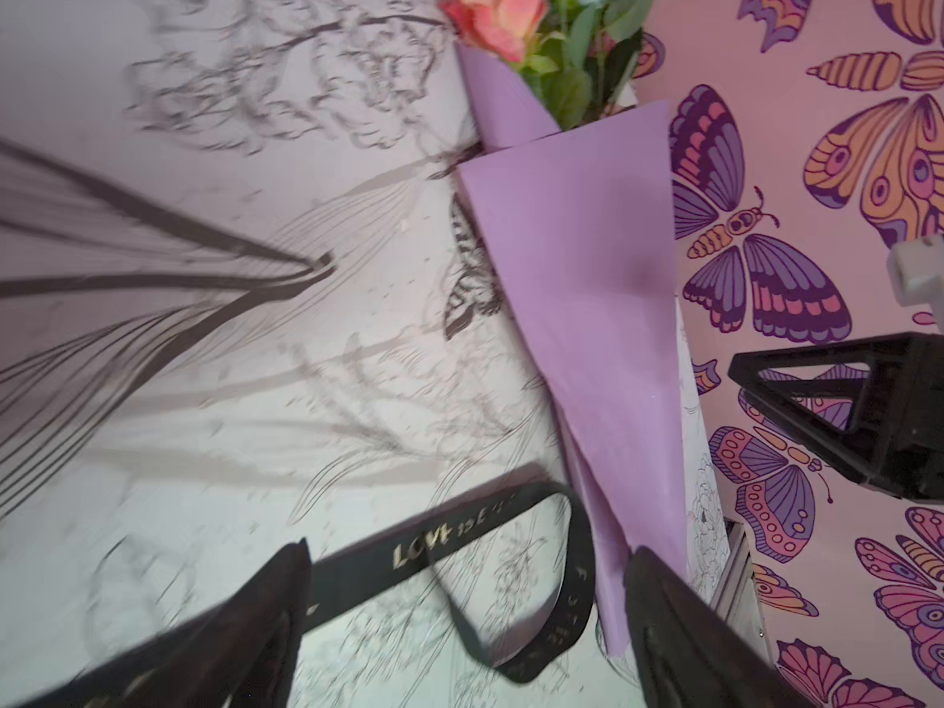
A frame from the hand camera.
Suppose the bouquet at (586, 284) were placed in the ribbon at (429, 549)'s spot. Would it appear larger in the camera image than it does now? Yes
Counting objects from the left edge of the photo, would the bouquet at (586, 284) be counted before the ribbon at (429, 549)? No
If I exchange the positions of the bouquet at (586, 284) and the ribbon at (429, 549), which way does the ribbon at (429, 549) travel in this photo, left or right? Right
